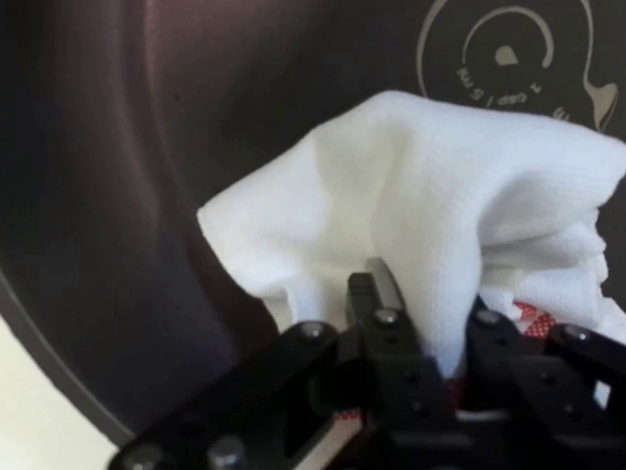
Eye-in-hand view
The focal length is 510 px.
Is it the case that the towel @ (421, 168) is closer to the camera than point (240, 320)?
Yes.
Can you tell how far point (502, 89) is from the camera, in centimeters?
It's 17.4 centimeters away.
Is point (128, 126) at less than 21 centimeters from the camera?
Yes.
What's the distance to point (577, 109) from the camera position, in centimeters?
17.6 centimeters from the camera.
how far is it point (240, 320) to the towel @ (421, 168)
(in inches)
Roughly 3.5 inches in a straight line.
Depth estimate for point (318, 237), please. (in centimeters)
I'd say 15.6 centimeters.
